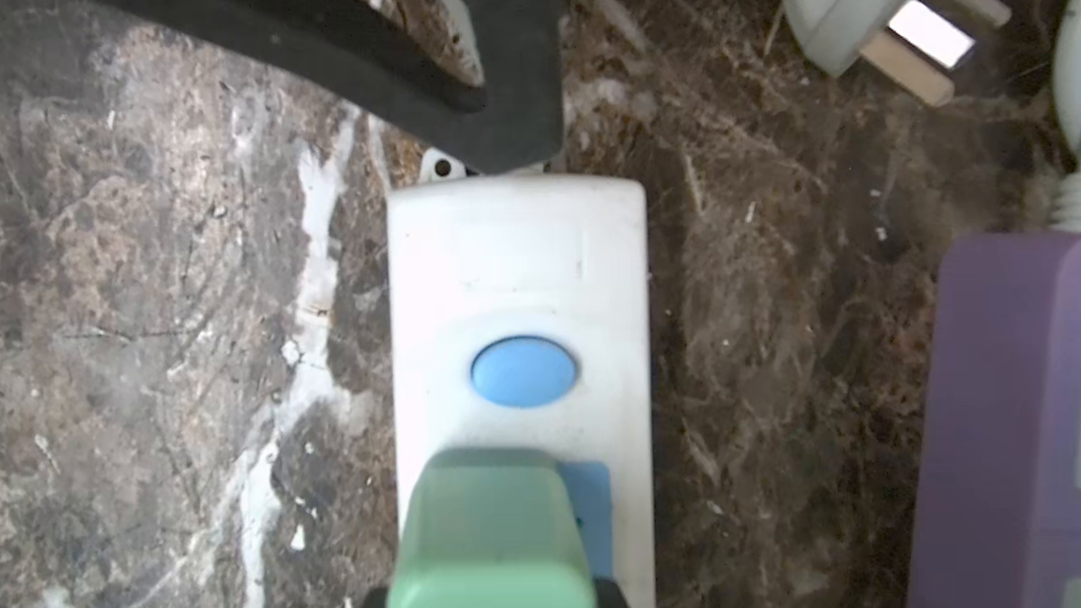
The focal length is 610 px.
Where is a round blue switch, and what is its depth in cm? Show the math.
Position in the image: (522, 371)
Edges: (469, 371), (576, 371)
Size in the image = 576 - 469 = 107 px
True size ≈ 2.0 cm
Distance from the camera = focal length · true size / size in the image = 610 · 2.0 / 107 = 11.4 cm
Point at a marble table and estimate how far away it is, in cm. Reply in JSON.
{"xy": [4, 299], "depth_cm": 14.3}
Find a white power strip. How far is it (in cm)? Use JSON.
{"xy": [518, 259], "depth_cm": 11.5}
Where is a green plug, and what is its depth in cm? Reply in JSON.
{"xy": [491, 532], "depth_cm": 8.1}
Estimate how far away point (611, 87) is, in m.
0.144
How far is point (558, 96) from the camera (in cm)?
8.8
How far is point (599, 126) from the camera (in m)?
0.144
